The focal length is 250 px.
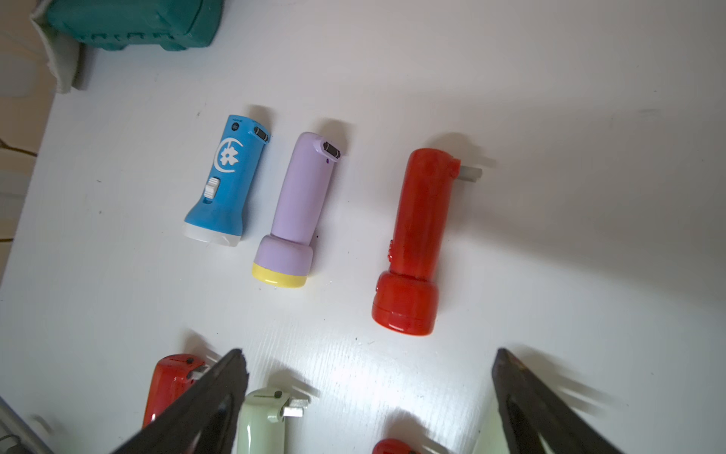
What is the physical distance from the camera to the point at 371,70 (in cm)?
23.9

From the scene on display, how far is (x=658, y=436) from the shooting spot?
6.10 inches

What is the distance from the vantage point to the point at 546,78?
19.5 centimetres

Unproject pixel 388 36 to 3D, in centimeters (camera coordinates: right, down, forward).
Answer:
(1.8, -16.2, 23.8)

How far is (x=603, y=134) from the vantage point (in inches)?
7.08

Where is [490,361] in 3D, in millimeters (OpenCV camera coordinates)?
(88, 95, 185)

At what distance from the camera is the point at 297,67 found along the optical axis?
26.5cm

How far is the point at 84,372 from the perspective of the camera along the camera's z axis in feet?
1.03

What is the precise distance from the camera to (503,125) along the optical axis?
20.0 cm

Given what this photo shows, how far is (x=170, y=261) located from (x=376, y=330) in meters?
0.25

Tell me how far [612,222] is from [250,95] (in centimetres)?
34.1

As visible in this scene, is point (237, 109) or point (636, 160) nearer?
point (636, 160)

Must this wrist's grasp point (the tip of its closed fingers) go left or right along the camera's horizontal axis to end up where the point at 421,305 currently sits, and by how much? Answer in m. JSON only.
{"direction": "right", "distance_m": 0.034}

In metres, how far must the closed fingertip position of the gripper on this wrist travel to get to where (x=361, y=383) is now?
0.14

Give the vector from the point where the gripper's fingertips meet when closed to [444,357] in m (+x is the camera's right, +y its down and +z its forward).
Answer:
(0.057, 0.046, 0.100)

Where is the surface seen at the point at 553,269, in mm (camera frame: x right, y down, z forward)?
(130, 31, 180)

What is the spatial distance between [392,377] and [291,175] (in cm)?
17.6

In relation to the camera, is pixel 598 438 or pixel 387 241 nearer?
pixel 598 438

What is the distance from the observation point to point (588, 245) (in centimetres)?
17.5

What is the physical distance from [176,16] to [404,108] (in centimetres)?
26.0

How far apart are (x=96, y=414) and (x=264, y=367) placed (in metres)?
0.25

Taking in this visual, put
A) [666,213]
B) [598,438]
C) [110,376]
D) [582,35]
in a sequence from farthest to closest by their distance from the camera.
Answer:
[110,376]
[582,35]
[666,213]
[598,438]

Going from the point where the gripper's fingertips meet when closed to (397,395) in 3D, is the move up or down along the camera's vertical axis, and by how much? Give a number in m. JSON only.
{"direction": "down", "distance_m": 0.078}

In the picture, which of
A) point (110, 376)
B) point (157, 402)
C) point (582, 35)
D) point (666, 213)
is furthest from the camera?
point (110, 376)

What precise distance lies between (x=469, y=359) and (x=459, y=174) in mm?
132

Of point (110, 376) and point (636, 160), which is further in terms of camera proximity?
point (110, 376)

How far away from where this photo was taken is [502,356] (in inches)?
3.58
